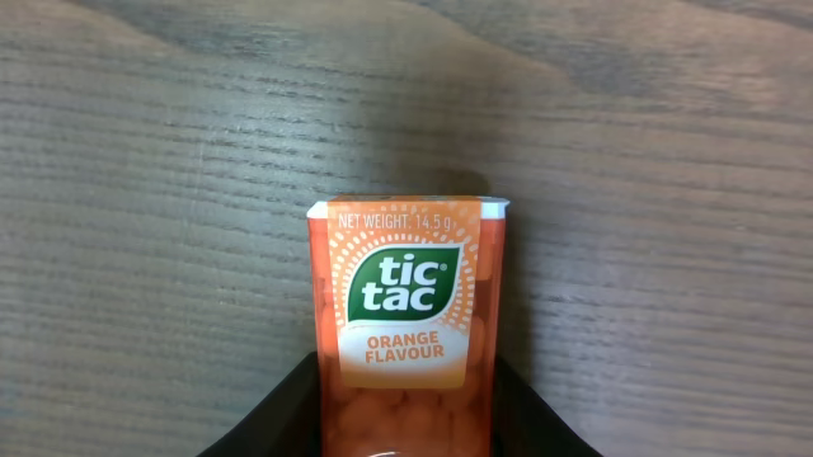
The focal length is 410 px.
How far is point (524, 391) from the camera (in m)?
0.075
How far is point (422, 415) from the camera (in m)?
0.077
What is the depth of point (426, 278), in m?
0.074
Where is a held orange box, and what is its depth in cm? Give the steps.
Location: (407, 316)
Endpoints: (316, 326), (496, 326)
Span in the image = 496 - 316 = 180 px
Real span ≈ 3.4 cm
Distance from the camera = focal length * real span / span in the image = 410 * 3.4 / 180 = 7.7 cm
